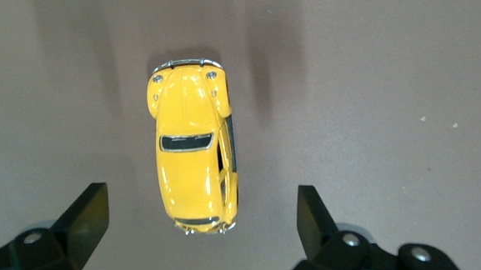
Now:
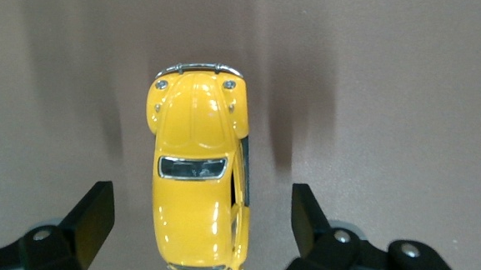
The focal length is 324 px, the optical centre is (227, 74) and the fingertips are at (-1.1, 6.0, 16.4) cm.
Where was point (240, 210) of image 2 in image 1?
[228, 173]
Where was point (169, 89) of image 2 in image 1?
[164, 82]
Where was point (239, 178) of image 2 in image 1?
[225, 148]
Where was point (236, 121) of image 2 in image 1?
[219, 103]
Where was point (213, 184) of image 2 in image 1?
[203, 153]
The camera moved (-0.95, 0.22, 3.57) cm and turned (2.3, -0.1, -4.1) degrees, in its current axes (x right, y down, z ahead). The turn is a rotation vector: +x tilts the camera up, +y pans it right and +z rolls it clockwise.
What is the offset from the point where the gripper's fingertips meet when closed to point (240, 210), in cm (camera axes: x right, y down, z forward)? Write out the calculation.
Match in image 1: (228, 173)
Lens distortion: small
With the camera's turn undone = (228, 173) rotated by (-2.3, 0.1, 4.1) degrees = (221, 187)
Shift in y = 187 − 210 = -23 px
Pixels from centre = 187 − 74 = 113 px
Depth = (focal length × move down − pixels from centre × move ahead) / shift = (324 × 0.22 − 113 × 3.57) / (-23) = (71.28 − 403.41) / (-23) = -332.13 / (-23) = 14.4 cm
Right of the camera = (x − centre x) × depth / focal length = (240 − 227) × 14.4 / 324 = 0.6 cm
Down from the camera = (y − centre y) × depth / focal length = (210 − 74) × 14.4 / 324 = 6.0 cm
From the fingertips = (right, down, depth) − fingertips = (0.6, 6.0, 14.4) − (-1.1, 6.0, 16.4) = (1.7, 0.0, -2.0) cm
Is that point where the fingertips would close? yes
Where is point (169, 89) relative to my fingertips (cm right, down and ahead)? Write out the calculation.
Match in image 1: (164, 82)
Lens distortion: small
With the camera's turn undone = (164, 82) rotated by (-2.3, 0.1, 4.1) degrees = (164, 91)
Shift in x = 164 − 169 = -5 px, too small to triangulate
Estimated depth ≈ 14.7 cm
Right of the camera = (x − centre x) × depth / focal length = (169 − 227) × 14.7 / 324 = -2.6 cm
Down from the camera = (y − centre y) × depth / focal length = (89 − 74) × 14.7 / 324 = 0.7 cm
From the fingertips = (right, down, depth) − fingertips = (-2.6, 0.7, 14.7) − (-1.1, 6.0, 16.4) = (-1.5, -5.3, -1.7) cm
Is that point where the fingertips would close? no
